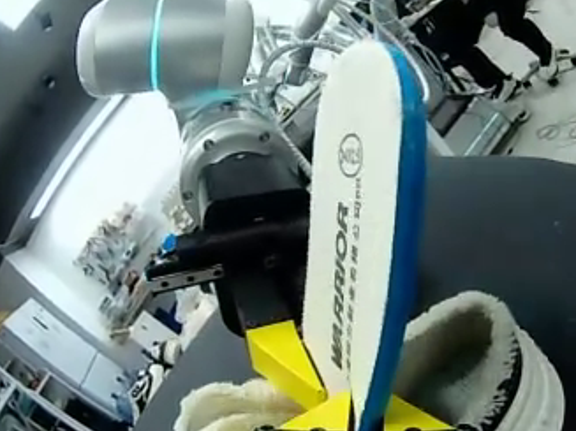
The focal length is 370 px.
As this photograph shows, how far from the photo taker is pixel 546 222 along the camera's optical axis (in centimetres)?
17.6

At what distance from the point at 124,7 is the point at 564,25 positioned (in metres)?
3.072

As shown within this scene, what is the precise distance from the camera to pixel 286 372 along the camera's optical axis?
0.131 meters

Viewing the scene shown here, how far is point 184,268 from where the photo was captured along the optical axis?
0.626ft

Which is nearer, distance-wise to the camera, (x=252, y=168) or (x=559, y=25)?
(x=252, y=168)

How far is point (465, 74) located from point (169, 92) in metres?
2.186

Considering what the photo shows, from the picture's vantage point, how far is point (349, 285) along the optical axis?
99mm

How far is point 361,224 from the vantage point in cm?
9.2

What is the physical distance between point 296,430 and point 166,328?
12.470 ft

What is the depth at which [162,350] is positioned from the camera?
133.7 cm

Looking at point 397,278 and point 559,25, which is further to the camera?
point 559,25

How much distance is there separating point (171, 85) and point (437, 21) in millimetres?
2102

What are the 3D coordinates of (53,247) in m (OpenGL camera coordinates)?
(-3.058, -0.291, -4.109)

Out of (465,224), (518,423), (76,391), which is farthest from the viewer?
(76,391)

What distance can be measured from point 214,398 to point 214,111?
0.247 m

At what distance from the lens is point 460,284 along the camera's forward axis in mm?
204

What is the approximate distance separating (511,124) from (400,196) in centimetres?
191.8

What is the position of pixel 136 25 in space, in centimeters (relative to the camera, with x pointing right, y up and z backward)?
(-14.0, 16.7, -27.8)

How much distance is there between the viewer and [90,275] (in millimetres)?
4349

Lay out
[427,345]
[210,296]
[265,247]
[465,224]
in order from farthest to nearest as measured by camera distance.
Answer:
[210,296] → [465,224] → [265,247] → [427,345]

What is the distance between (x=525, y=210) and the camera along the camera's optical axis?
7.77 inches

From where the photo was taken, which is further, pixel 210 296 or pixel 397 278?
pixel 210 296

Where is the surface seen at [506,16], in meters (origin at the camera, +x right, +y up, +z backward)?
(1.094, 1.137, -1.560)
